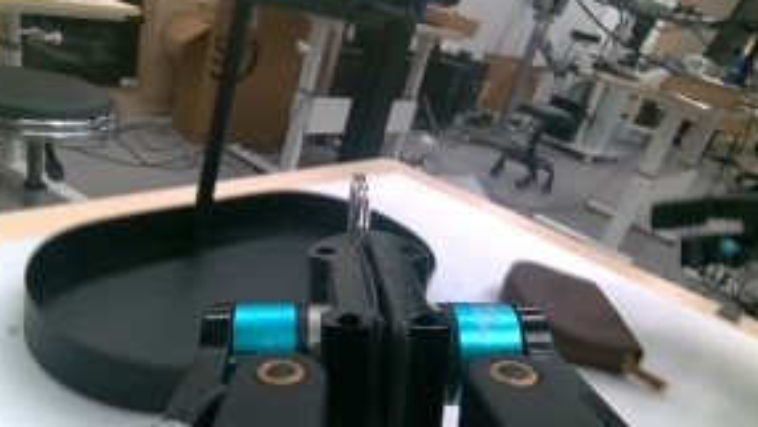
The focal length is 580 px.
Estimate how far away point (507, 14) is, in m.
3.938
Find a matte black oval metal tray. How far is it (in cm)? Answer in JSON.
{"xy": [125, 279], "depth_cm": 35.3}
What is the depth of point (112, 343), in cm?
29.8
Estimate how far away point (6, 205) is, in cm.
173.7
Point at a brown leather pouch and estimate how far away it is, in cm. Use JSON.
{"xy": [592, 338], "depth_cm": 38.5}
